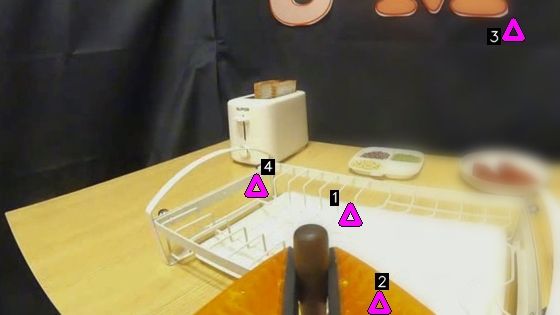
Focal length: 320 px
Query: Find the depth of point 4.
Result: 562 millimeters
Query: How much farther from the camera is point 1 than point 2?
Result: 352 millimeters
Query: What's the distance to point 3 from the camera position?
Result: 541 millimeters
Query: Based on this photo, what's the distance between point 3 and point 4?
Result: 698 millimeters
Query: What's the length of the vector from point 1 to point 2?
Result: 360 millimeters
